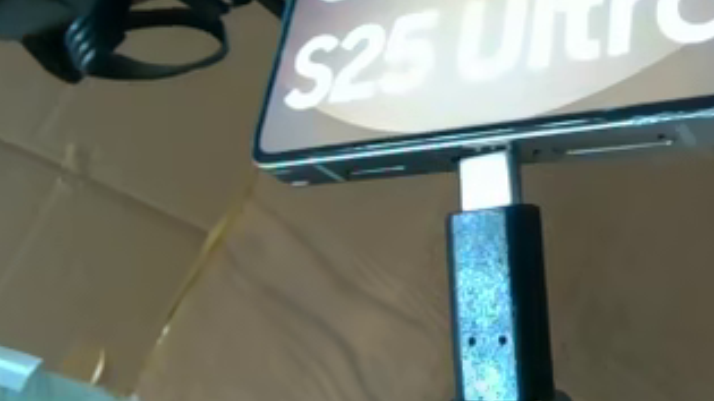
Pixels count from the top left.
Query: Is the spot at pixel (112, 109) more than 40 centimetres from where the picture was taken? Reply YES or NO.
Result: YES
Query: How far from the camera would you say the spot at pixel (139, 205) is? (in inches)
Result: 34.3 inches
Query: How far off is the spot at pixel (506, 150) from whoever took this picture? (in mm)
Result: 91 millimetres
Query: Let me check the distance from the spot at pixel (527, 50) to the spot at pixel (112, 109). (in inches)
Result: 31.4 inches
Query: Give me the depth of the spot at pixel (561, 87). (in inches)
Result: 3.3 inches
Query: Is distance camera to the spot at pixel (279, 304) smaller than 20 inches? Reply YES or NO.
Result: NO
